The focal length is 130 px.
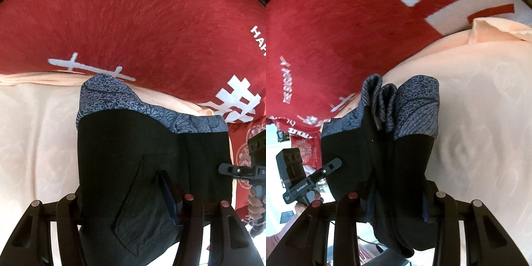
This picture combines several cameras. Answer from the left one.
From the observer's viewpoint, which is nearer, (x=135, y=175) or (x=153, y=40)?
(x=135, y=175)

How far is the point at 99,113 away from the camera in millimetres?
98

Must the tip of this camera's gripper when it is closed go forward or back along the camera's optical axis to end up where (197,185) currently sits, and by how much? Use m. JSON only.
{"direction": "forward", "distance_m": 0.033}

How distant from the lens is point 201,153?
183mm

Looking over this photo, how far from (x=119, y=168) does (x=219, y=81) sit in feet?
0.942

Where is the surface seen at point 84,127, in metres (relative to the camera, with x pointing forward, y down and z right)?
(0.097, -0.005, -0.040)

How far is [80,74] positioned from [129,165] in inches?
7.81

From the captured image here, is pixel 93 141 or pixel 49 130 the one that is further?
pixel 49 130

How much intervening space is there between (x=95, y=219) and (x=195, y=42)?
25.9 cm

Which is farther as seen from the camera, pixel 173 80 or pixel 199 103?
pixel 199 103

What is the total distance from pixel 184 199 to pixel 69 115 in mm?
213

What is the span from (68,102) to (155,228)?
0.235 metres

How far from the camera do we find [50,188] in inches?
6.40

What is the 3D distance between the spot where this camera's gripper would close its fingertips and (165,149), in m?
0.045

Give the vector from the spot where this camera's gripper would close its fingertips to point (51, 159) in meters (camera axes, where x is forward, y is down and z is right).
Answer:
(0.047, 0.002, -0.132)

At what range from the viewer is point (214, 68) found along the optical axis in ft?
0.633

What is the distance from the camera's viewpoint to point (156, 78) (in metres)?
0.208

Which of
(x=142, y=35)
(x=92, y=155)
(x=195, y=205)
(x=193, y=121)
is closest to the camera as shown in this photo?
(x=195, y=205)

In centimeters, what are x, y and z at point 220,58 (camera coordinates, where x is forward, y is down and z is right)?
(16.9, -14.8, 17.2)

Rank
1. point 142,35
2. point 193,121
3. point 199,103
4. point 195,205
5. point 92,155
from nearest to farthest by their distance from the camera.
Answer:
point 195,205 < point 92,155 < point 142,35 < point 193,121 < point 199,103

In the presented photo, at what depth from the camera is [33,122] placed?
172 millimetres

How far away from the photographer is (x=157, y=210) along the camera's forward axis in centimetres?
10.0

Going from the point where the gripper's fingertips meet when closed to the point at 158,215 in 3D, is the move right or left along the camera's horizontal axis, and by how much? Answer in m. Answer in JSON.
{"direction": "right", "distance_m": 0.029}

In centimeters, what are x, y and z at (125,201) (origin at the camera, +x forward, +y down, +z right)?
(8.6, 5.2, -0.5)

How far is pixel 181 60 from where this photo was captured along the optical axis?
0.177 meters

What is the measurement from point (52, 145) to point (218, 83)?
1.204 ft

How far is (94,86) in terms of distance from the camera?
10.9cm
